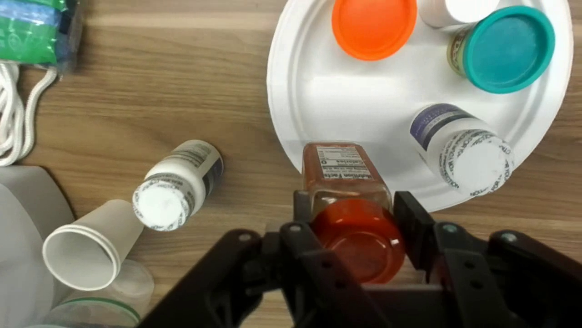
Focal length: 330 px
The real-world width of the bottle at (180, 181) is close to 4 centimetres.
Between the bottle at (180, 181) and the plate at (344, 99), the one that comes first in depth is the bottle.
